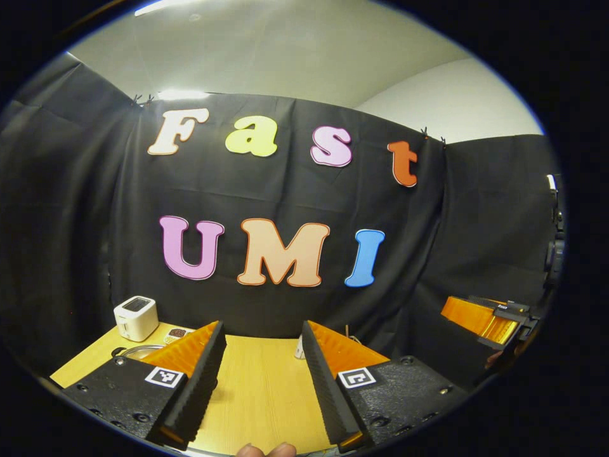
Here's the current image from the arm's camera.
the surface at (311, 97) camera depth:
2337 millimetres.
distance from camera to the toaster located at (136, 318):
508 millimetres.
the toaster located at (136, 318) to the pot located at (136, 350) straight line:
160 millimetres.
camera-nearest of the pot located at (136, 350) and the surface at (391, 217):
The pot located at (136, 350).
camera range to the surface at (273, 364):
636 millimetres.
